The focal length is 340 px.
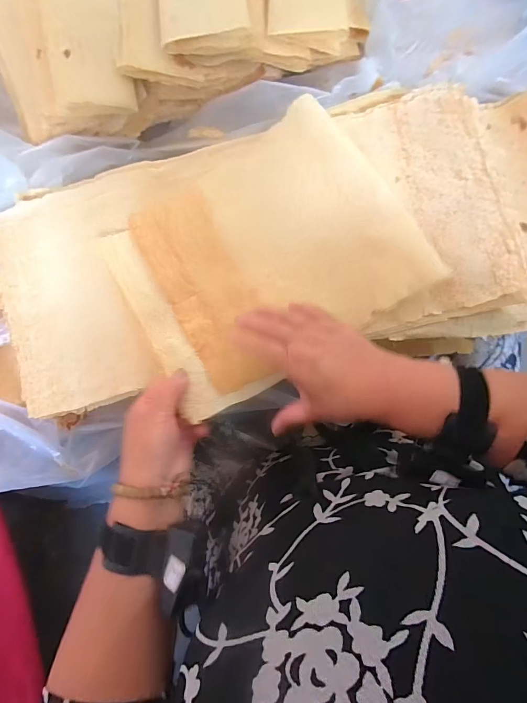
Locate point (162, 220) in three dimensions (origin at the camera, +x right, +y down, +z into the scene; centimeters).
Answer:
(-12.8, -16.7, 43.6)

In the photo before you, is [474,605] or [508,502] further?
[508,502]

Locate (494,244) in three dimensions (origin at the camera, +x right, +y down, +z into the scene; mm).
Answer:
(268, -124, 396)

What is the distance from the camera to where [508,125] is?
18.83 inches

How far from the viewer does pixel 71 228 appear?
45.2 centimetres

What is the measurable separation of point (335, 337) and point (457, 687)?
0.240 metres

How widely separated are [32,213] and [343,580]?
0.550 metres

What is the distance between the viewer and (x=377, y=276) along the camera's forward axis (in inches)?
15.48

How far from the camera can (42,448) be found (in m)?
0.474

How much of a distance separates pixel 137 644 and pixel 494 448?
1.080 ft

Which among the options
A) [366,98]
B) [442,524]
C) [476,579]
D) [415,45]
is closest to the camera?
[476,579]

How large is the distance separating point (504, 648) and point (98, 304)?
46.3cm

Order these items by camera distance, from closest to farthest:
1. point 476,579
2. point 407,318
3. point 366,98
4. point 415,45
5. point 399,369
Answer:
point 476,579 → point 399,369 → point 407,318 → point 366,98 → point 415,45

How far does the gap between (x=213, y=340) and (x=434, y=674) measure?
32.4cm

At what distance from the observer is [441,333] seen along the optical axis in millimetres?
403

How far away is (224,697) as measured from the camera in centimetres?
18.8

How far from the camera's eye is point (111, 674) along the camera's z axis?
0.269 metres

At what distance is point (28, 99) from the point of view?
1.714 ft

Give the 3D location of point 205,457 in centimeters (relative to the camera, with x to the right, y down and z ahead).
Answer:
(-9.2, 16.7, 53.9)

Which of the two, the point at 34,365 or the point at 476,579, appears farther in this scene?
the point at 34,365

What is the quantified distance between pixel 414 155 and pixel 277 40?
0.278 meters

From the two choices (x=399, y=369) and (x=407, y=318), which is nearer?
(x=399, y=369)

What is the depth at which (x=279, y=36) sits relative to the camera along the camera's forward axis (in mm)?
494
